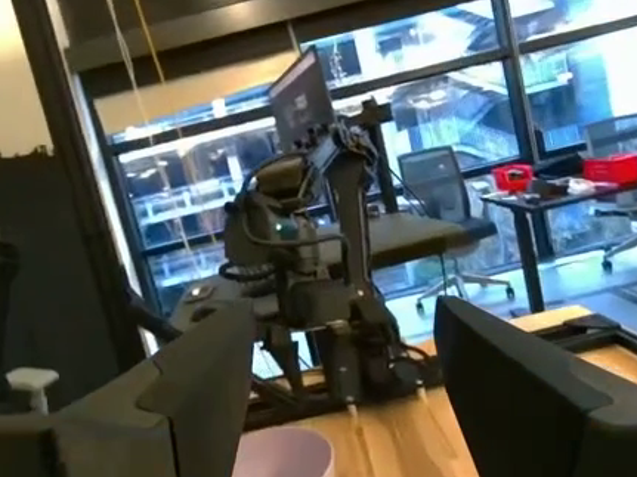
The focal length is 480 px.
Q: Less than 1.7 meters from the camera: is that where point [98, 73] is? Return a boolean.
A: False
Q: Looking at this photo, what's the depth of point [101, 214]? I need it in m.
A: 0.70 meters.
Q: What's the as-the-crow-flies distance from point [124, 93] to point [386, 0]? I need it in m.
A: 2.13 meters.
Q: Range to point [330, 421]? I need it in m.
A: 0.73 meters.
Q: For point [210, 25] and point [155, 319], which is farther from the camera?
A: Point [210, 25].
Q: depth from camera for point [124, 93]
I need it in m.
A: 3.61 meters.
